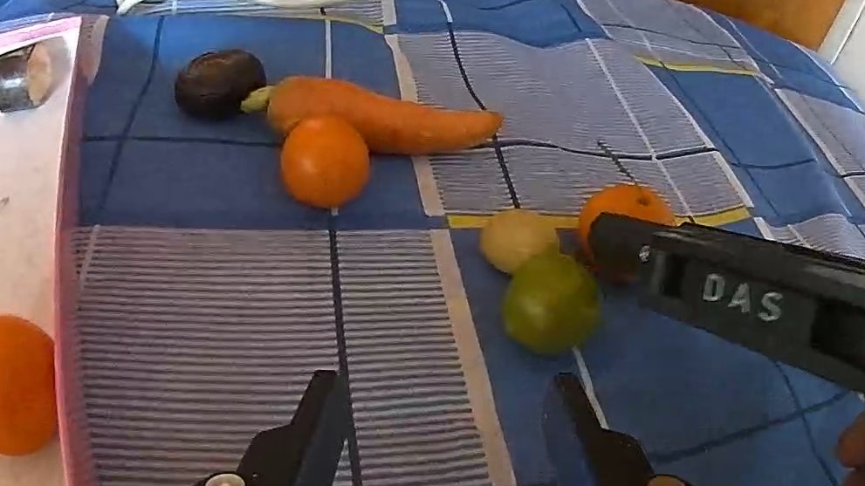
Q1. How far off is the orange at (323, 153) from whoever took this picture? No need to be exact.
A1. 191 mm

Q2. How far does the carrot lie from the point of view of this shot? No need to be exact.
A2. 222 mm

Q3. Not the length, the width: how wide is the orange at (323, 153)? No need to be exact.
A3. 34 mm

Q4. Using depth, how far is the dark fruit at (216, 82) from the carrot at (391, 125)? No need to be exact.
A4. 82 mm

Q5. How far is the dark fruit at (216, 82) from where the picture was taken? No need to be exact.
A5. 217 mm

